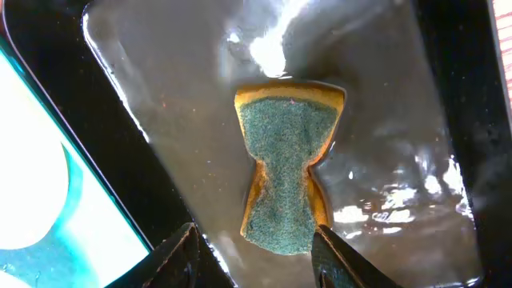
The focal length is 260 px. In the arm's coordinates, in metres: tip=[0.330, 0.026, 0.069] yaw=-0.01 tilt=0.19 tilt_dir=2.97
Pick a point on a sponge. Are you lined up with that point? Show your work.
Sponge: at (290, 163)
Going straight down, the gripper lands at: (269, 178)
Gap right in the image: about 0.010 m
Gap up in the image: about 0.010 m
Image right, in the arm's axes = (cos(yaw), sin(yaw)) = (cos(-0.01), sin(-0.01)) = (1.000, -0.010)
Image up, in the arm's axes = (-sin(yaw), cos(yaw)) = (0.010, 1.000)
Move = gap right * image right + gap up * image up = 0.010 * (1.000, -0.010) + 0.010 * (0.010, 1.000) = (0.010, 0.010) m
Goal = tip + move = (0.330, 0.026) + (0.010, 0.010) = (0.340, 0.036) m
Distance to move = sqrt(0.010^2 + 0.010^2) = 0.014 m
Lined up (within 0.02 m)? 0.014 < 0.02, so yes
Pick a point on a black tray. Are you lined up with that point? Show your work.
Black tray: at (160, 167)
Going straight down, the gripper lands at: (269, 178)
Gap right in the image: about -0.079 m
Gap up in the image: about -0.016 m (measured parallel to the ground, though from here the point appears above the landing spot)
Image right, in the arm's axes = (cos(yaw), sin(yaw)) = (cos(-0.01), sin(-0.01)) = (1.000, -0.010)
Image up, in the arm's axes = (-sin(yaw), cos(yaw)) = (0.010, 1.000)
Move = gap right * image right + gap up * image up = -0.079 * (1.000, -0.010) + (-0.016) * (0.010, 1.000) = (-0.079, -0.015) m
Goal = tip + move = (0.330, 0.026) + (-0.079, -0.015) = (0.251, 0.011) m
Distance to move = sqrt((-0.079)^2 + (-0.015)^2) = 0.080 m
Lined up (within 0.02 m)? 0.080 >= 0.02, so no
